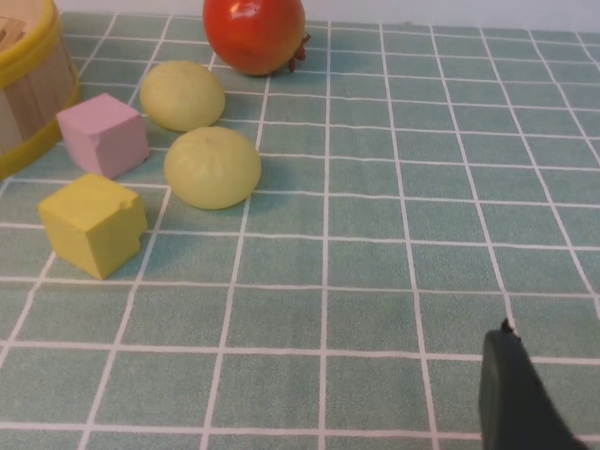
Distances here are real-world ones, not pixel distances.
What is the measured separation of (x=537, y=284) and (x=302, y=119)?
0.697ft

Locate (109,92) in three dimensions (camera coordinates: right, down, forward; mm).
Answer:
(-145, -102, 450)

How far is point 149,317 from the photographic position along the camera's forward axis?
28.9 centimetres

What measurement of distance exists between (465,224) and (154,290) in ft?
0.609

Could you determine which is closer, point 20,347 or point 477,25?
point 20,347

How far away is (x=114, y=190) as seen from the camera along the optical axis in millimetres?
306

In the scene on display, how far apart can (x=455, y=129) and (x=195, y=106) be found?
7.51 inches

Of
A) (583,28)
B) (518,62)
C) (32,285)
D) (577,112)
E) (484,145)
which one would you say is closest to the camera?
(32,285)

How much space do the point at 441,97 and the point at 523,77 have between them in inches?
3.46

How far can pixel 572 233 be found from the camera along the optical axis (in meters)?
0.338

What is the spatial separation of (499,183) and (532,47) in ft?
0.751

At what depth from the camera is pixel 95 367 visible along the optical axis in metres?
0.268

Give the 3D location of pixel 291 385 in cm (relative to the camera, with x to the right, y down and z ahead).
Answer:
(-0.4, 7.4, 26.0)

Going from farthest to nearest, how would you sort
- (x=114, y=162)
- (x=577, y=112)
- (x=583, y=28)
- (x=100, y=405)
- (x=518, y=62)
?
(x=583, y=28) → (x=518, y=62) → (x=577, y=112) → (x=114, y=162) → (x=100, y=405)

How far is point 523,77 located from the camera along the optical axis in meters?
0.487

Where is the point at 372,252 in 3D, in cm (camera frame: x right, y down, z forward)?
(4.2, 1.6, 32.5)

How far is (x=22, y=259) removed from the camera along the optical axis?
0.319 meters

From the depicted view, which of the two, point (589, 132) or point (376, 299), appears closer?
point (376, 299)

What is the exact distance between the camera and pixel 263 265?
0.316m

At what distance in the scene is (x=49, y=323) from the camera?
28.7 centimetres

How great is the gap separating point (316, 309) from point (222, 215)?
3.60 inches

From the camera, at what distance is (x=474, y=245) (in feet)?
1.082

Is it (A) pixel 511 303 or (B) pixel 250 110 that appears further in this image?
(B) pixel 250 110
